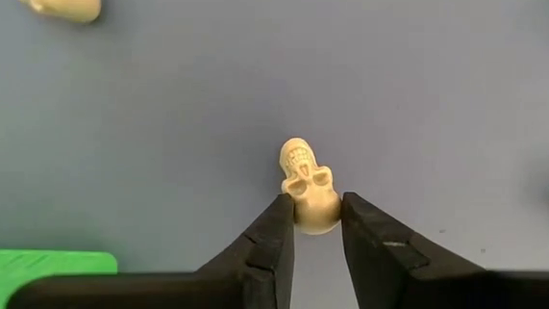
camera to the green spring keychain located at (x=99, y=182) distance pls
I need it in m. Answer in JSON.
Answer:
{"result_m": null}
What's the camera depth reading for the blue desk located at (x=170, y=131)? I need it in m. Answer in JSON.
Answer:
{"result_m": 0.111}
